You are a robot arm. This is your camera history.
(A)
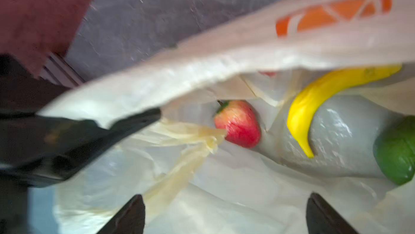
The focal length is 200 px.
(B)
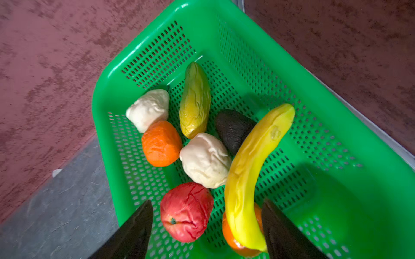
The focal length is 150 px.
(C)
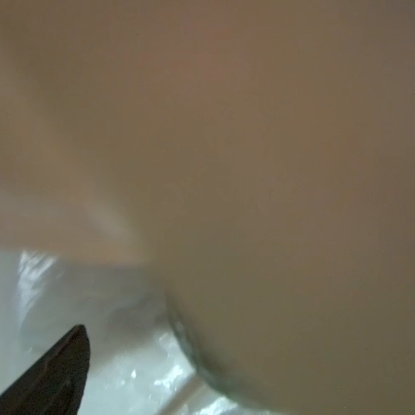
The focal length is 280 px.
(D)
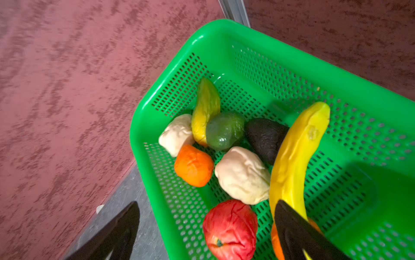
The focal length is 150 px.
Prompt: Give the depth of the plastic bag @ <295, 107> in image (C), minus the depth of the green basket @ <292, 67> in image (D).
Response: -5.2 cm.

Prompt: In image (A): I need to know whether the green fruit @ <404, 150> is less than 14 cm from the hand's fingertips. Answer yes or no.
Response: No.

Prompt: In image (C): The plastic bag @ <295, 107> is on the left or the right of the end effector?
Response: Right.

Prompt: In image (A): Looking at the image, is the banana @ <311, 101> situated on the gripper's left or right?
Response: Right.

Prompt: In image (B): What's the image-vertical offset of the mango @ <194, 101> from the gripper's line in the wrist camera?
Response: Up: 1.7 cm.

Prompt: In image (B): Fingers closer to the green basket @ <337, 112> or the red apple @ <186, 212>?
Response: The red apple.

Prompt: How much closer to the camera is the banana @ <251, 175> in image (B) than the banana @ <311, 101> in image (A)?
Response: 10.6 cm.

